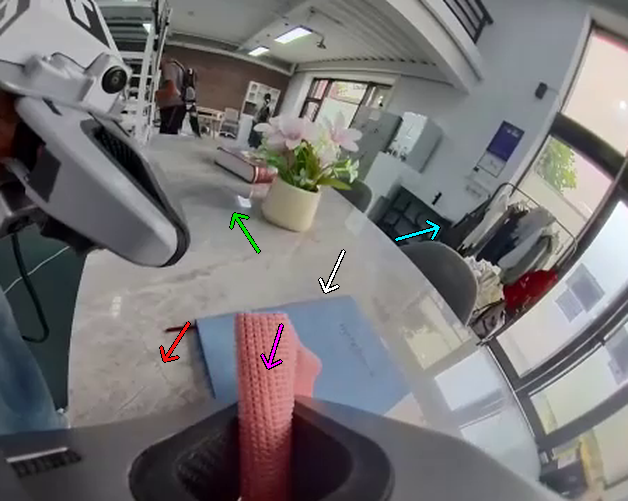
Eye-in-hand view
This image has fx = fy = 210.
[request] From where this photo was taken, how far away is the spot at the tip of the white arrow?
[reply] Looks like 11.9 inches.
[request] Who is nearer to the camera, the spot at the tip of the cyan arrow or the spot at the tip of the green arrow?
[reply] It looks like the spot at the tip of the green arrow is nearer.
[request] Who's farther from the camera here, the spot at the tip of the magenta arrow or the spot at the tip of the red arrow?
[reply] It's the spot at the tip of the red arrow.
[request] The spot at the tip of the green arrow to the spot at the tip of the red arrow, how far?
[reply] 11.2 inches or so.
